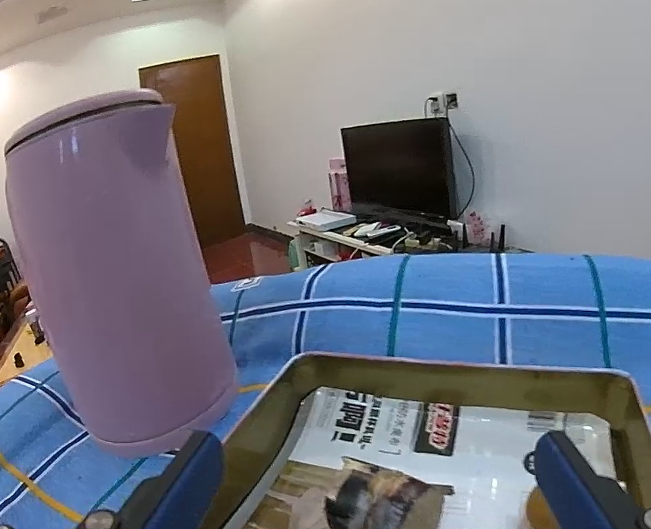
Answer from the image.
- tall lilac kettle (x, y): (115, 280)
- distance camera to the point at (306, 332): 0.322 m.
- the point at (390, 109) distance to camera: 2.042 m.
